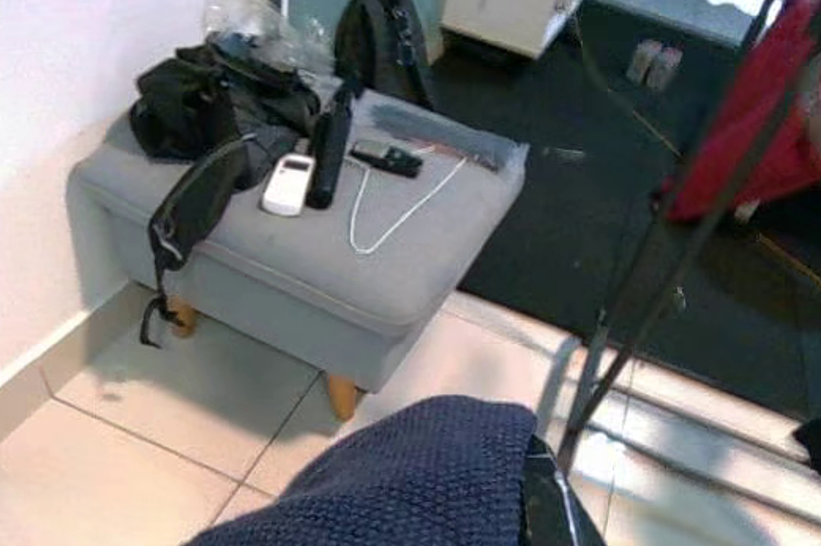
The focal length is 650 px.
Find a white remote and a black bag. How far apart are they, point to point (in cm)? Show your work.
White remote: pixel (291, 180), depth ≈ 92.3 cm
Black bag: pixel (185, 103), depth ≈ 87.4 cm
Difference in the image plane ≈ 16.1 cm
Depth difference = 92.3 - 87.4 = 4.9 cm
Straight-line distance = sqrt(difference in the image plane^2 + depth difference^2) = sqrt(16.1^2 + 4.9^2) = 16.8 cm
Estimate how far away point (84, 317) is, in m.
1.06
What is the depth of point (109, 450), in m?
1.00
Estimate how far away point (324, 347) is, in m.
0.95
